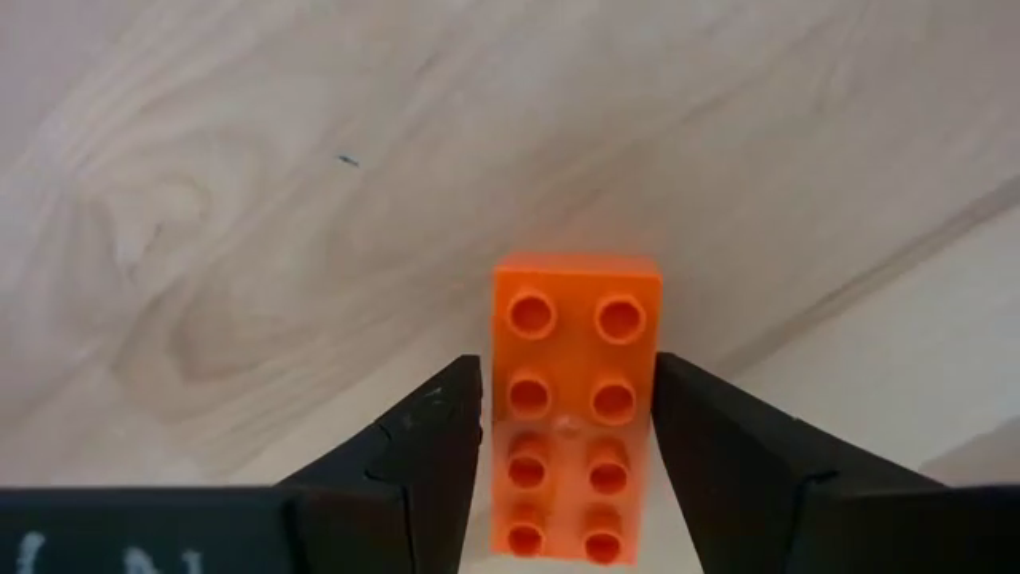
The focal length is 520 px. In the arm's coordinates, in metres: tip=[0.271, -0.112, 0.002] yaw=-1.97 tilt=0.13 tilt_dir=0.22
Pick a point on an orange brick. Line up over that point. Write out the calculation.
Orange brick: at (576, 343)
Where the gripper would land: (561, 383)
Offset right in the image ≈ 0.003 m
Offset up in the image ≈ 0.012 m
Image right, in the arm's axes = (cos(yaw), sin(yaw)) = (cos(-1.97), sin(-1.97)) = (-0.389, -0.921)
Image up, in the arm's axes = (-sin(yaw), cos(yaw)) = (0.921, -0.389)
Move = offset right × image right + offset up × image up = 0.003 × (-0.389, -0.921) + 0.012 × (0.921, -0.389) = (0.010, -0.007) m
Target = tip + move = (0.271, -0.112) + (0.010, -0.007) = (0.281, -0.119) m
Distance to move = √(0.010² + (-0.007)²) = 0.012 m
Lined up to begin with (within 0.02 m)? 0.012 < 0.02, so yes
